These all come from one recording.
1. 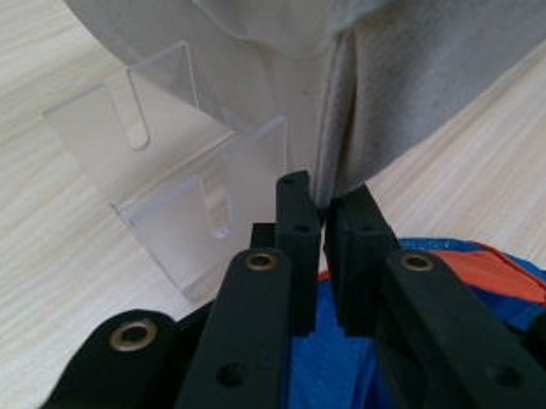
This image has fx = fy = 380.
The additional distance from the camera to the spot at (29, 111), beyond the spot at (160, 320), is 7.2in.
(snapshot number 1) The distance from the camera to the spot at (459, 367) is 1.9in.
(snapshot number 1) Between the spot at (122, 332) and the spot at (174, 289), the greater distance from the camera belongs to the spot at (174, 289).
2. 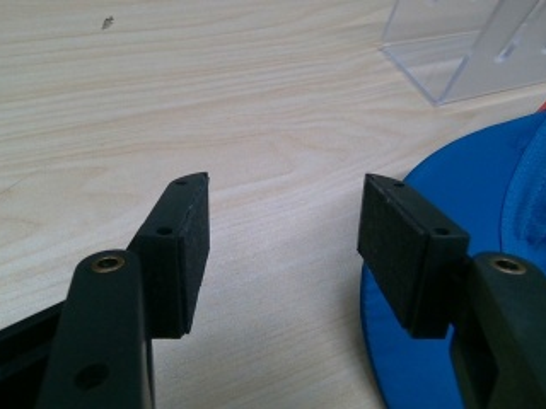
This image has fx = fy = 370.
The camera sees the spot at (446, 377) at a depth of 4.9in.
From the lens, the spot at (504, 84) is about 9.4in away.
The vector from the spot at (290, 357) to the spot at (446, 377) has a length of 2.1in.
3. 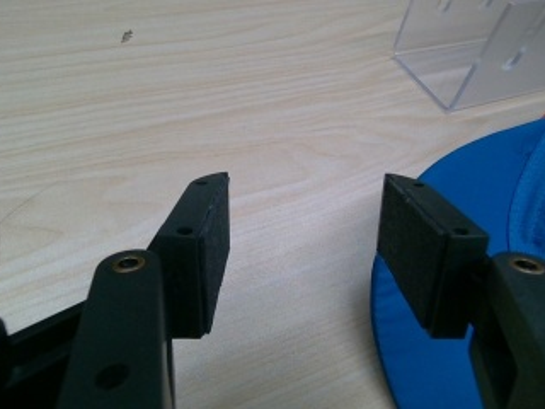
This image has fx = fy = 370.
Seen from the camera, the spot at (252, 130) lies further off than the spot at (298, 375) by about 2.9in.
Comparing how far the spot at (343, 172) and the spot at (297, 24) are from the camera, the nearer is the spot at (343, 172).
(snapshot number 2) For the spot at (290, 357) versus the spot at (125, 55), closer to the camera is the spot at (290, 357).
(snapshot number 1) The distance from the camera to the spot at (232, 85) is 6.8in.
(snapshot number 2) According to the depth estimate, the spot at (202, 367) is 5.0in from the camera.
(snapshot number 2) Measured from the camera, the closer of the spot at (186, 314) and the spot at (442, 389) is the spot at (186, 314).
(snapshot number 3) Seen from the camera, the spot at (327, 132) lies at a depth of 8.2in.
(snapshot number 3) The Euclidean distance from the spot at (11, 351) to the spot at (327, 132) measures 7.0in.
